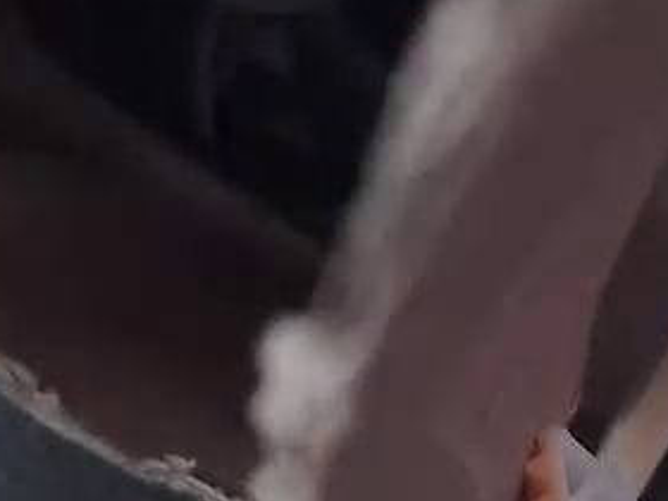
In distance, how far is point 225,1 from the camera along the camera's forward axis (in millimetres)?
210

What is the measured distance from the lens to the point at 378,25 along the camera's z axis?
0.664ft

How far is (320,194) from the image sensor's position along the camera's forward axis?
215 mm

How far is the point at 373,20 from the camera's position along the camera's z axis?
0.665 ft

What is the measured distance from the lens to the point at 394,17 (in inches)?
7.94

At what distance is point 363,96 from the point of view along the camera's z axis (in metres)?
0.207

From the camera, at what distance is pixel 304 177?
214mm

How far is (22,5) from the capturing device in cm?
22.6
